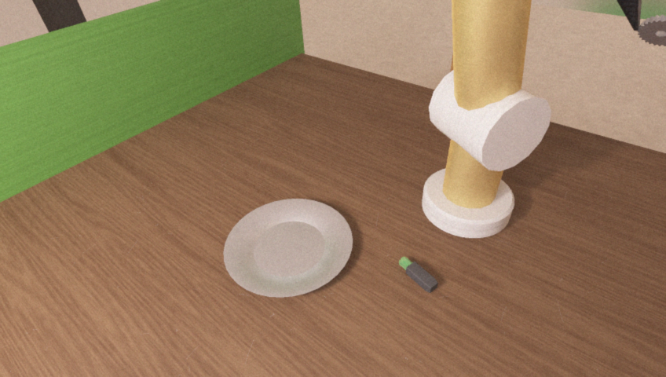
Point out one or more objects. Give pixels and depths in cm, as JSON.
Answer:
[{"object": "plate", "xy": [287, 247], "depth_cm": 54.4}, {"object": "plug", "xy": [418, 275], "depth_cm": 48.6}]

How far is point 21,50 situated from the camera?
606mm

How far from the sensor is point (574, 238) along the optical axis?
1.756 ft

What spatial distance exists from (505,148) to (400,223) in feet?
0.607

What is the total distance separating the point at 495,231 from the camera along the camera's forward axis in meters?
0.539

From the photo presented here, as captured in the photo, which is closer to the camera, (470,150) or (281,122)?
(470,150)

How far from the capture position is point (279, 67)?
1.028m

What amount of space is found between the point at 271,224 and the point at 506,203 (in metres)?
0.340

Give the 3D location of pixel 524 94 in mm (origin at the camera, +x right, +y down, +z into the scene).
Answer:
(210, -103, 426)

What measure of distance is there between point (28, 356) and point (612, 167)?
87.0 cm

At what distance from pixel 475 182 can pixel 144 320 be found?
45.3 cm

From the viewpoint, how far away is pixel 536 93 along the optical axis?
2.578 meters

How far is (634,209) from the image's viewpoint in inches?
22.48

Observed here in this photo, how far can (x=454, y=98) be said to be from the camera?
47.1cm

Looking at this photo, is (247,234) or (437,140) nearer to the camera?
(247,234)

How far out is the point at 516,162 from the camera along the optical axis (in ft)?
1.577

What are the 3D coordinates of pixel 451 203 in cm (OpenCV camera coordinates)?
(16.9, 2.1, 55.1)

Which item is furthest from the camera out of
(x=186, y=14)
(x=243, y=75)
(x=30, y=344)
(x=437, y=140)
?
(x=243, y=75)
